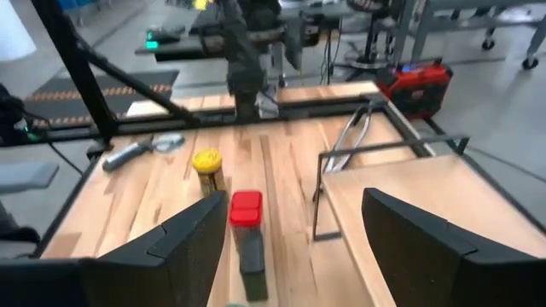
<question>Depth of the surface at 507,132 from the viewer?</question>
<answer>203.4cm.</answer>
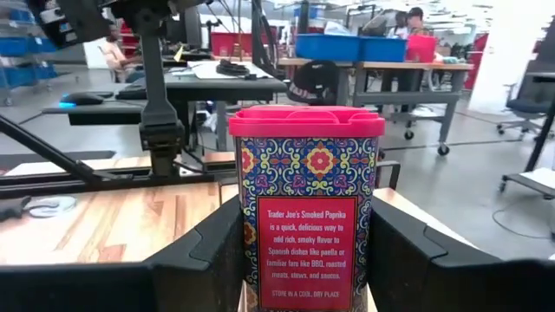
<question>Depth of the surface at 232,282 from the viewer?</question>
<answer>7.8cm.</answer>
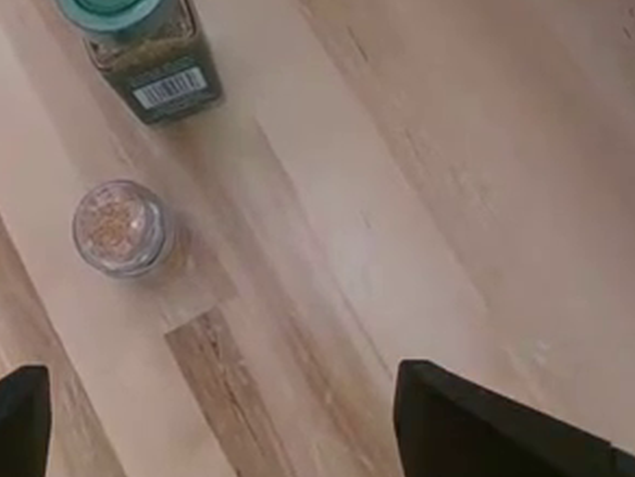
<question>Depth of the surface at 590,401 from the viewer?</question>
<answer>32.4cm.</answer>
